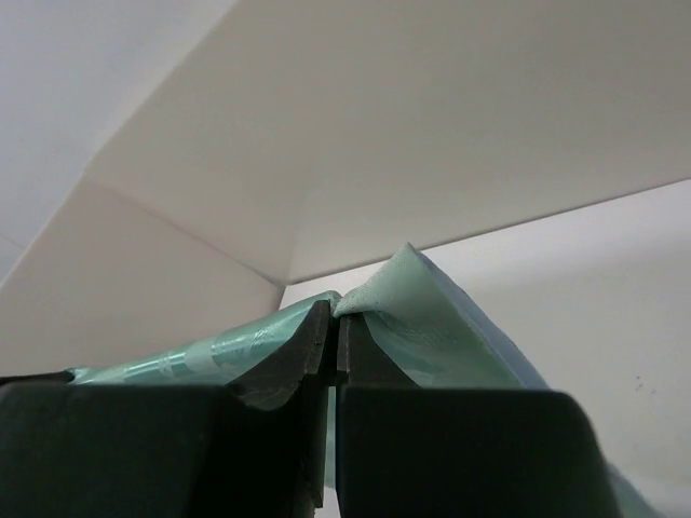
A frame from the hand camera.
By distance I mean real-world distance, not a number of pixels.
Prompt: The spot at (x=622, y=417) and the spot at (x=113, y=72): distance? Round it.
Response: 35 inches

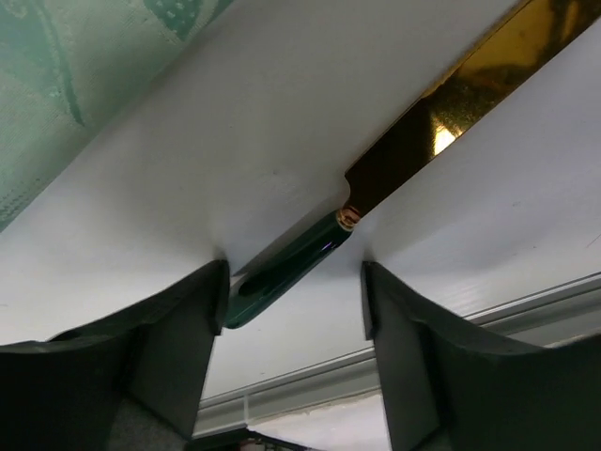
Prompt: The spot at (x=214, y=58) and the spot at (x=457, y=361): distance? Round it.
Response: 3 inches

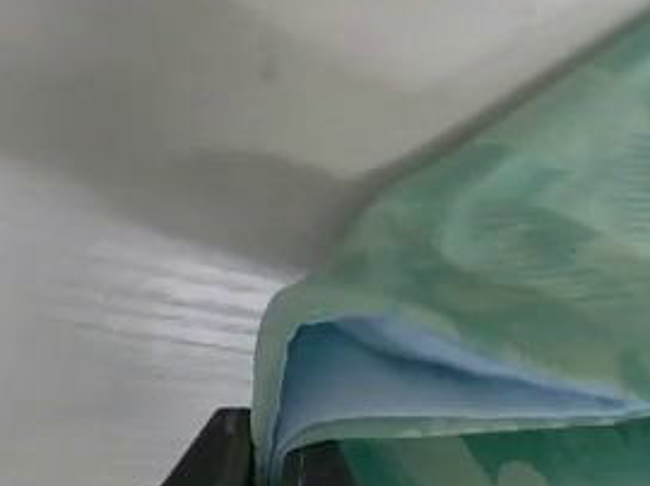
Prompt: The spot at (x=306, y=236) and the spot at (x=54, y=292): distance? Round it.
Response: 2 inches

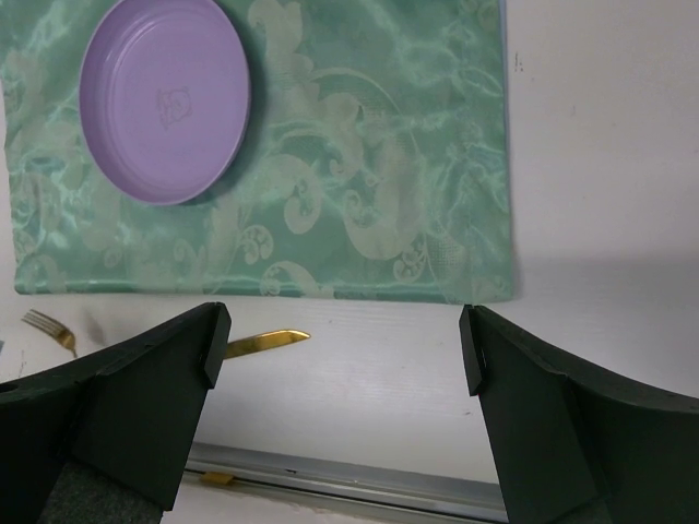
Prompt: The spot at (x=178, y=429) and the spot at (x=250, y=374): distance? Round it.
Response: 13 inches

